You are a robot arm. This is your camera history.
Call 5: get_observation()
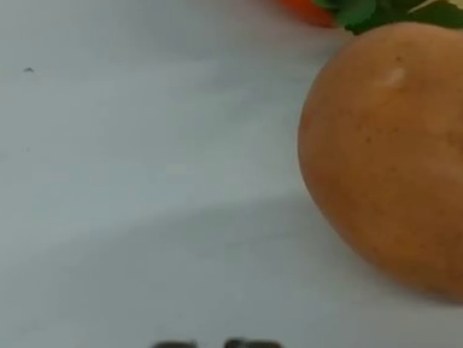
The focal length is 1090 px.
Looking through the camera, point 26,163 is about 339 millimeters away.
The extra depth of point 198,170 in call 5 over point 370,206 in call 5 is 67 millimeters.
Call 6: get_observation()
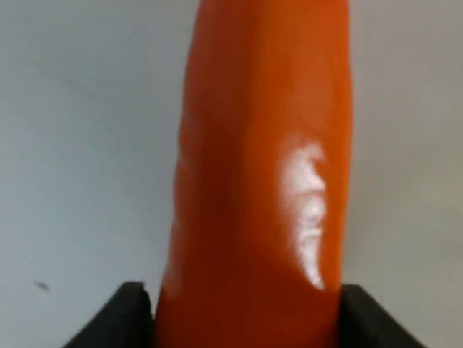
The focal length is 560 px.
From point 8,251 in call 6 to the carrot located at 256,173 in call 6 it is 85 millimeters.
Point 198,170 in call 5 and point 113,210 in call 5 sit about 29 millimeters from each other.
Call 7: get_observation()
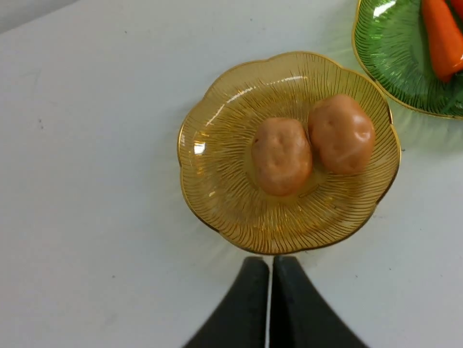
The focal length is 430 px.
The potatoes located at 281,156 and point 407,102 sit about 166 millimeters from each other.
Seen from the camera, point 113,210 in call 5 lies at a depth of 320 millimeters.
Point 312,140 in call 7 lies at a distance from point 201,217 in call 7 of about 149 millimeters.
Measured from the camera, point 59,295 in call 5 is 299 millimeters away.
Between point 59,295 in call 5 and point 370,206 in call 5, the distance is 92 millimeters.
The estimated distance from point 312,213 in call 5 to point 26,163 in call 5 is 93 millimeters.
